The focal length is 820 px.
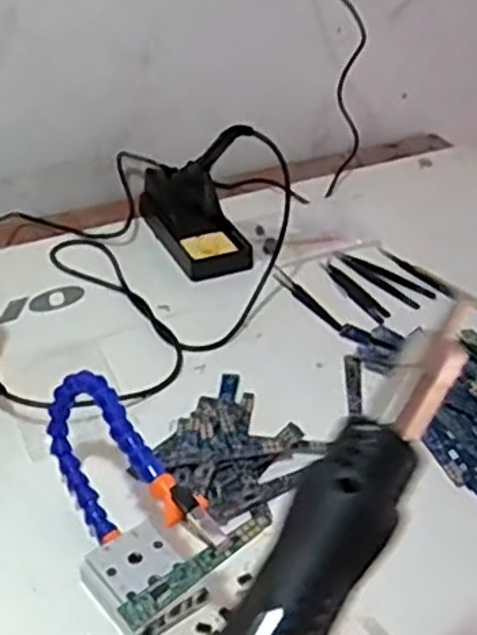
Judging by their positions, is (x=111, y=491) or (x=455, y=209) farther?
(x=455, y=209)

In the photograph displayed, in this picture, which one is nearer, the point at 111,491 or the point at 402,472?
the point at 402,472

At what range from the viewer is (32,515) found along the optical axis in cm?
58.3

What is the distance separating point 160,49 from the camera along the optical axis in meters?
0.985

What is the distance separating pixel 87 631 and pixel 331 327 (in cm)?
36.9

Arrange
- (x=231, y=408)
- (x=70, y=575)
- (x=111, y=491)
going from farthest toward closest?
(x=231, y=408) → (x=111, y=491) → (x=70, y=575)

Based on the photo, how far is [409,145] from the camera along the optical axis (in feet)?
3.698

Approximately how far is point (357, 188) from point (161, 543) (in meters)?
0.569

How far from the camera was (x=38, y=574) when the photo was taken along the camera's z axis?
547 mm

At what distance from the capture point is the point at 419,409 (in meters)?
0.296

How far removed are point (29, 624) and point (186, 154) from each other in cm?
65.0

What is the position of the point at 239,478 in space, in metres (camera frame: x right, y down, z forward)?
(0.001, 0.120, 0.607)

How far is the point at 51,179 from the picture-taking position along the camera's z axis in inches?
39.88

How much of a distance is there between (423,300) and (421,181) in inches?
10.72

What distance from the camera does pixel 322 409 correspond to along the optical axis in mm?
681

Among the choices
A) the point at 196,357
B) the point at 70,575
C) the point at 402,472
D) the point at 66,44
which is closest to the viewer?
the point at 402,472

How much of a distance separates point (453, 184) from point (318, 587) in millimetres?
822

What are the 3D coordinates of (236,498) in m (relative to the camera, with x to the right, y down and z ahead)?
(-0.001, 0.132, 0.596)

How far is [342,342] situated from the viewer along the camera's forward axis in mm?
754

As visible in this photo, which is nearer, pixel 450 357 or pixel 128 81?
pixel 450 357

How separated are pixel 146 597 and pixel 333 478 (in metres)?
0.190

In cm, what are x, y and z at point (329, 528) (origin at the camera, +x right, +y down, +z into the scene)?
(3.0, 6.9, 26.6)

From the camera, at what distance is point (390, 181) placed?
1.010m
